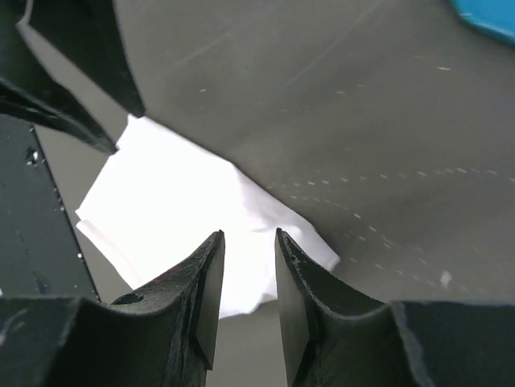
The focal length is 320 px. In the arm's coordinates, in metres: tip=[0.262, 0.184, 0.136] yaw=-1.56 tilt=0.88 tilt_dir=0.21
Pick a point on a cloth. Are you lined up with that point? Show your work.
Cloth: at (162, 193)
Going straight down, the gripper lands at: (284, 218)
Offset right in the image ≈ -0.120 m
Offset up in the image ≈ 0.019 m
Image right, in the arm's axes = (cos(yaw), sin(yaw)) = (cos(-1.56), sin(-1.56)) = (0.011, -1.000)
Image up, in the arm's axes = (-sin(yaw), cos(yaw)) = (1.000, 0.011)
Move = offset right × image right + offset up × image up = -0.120 × (0.011, -1.000) + 0.019 × (1.000, 0.011) = (0.018, 0.120) m
Goal = tip + move = (0.262, 0.184) + (0.018, 0.120) = (0.280, 0.304) m
Distance to move = √(0.018² + 0.120²) = 0.121 m
Lined up (within 0.02 m)? 0.121 ≥ 0.02, so no
